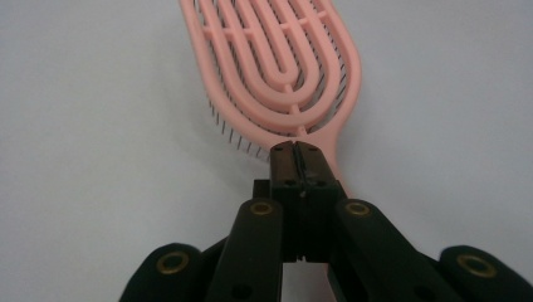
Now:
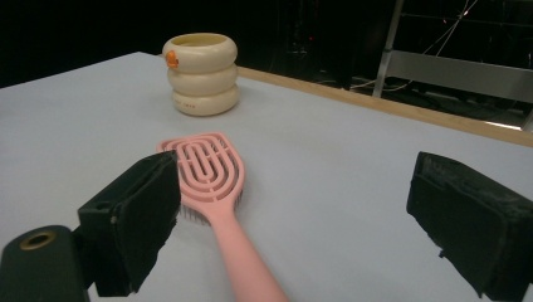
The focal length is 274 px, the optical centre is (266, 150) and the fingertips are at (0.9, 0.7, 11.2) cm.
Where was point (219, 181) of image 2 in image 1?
[309, 91]
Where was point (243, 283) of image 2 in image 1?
out of view
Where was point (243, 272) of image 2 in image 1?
out of view
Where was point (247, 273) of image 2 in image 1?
out of view
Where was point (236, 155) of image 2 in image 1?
[345, 34]
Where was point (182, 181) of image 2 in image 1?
[237, 82]
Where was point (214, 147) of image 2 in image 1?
[294, 6]
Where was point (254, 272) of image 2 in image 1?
out of view
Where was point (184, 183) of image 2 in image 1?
[240, 85]
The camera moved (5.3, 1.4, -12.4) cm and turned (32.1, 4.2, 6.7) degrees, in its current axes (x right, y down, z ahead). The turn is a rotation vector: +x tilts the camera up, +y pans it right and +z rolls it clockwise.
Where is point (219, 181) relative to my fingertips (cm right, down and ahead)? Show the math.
Match in image 1: (309, 91)
Lens distortion: small
Corrected for the turn = (309, 91) rotated by (-32.1, -4.2, -6.7) degrees = (291, 245)
Disparity in x = 291 - 219 = 72 px
Pixels from centre = 291 - 266 = 25 px
Depth = (focal length * move right - pixels from centre * move ahead) / disparity = (274 * 5.3 - 25 * (-12.4)) / 72 = (1452.2 - (-310)) / 72 = 1762.2 / 72 = 24.5 cm
Right of the camera = (x - centre x) * depth / focal length = (219 - 266) * 24.5 / 274 = -4.2 cm
Down from the camera = (y - centre y) * depth / focal length = (181 - 150) * 24.5 / 274 = 2.8 cm
From the fingertips = (right, down, depth) - fingertips = (-4.2, 2.8, 24.5) - (0.9, 0.7, 11.2) = (-5.1, 2.1, 13.3) cm
Between the fingers? no
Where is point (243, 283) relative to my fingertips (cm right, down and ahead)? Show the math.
Match in image 1: out of view, so can't triangulate
Estimated depth ~ 17.0 cm
Right of the camera = (x - centre x) * depth / focal length = (243 - 266) * 17.0 / 274 = -1.4 cm
Down from the camera = (y - centre y) * depth / focal length = (283 - 150) * 17.0 / 274 = 8.3 cm
From the fingertips = (right, down, depth) - fingertips = (-1.4, 8.3, 17.0) - (0.9, 0.7, 11.2) = (-2.3, 7.6, 5.8) cm
Between the fingers? no
